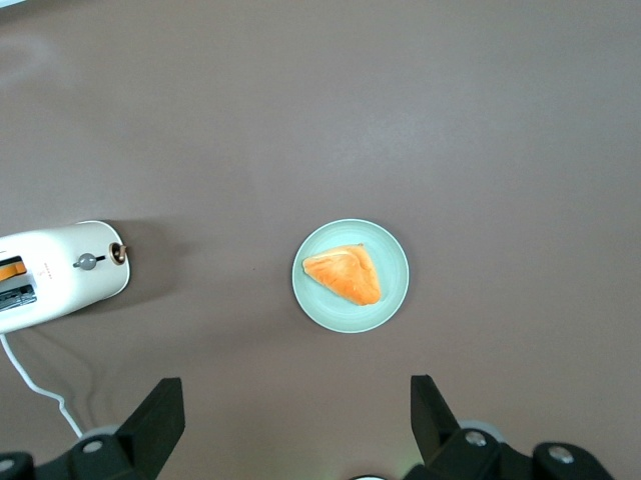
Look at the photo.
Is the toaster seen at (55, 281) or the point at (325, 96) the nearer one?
Going with the toaster seen at (55, 281).
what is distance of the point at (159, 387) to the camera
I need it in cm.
Roughly 13.6cm from the viewpoint.
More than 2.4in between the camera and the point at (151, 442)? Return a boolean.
true
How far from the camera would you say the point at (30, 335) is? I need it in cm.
Roughly 70.5cm.
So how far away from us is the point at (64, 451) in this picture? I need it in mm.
About 733mm.
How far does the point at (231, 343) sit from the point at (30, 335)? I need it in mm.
The distance is about 374mm.
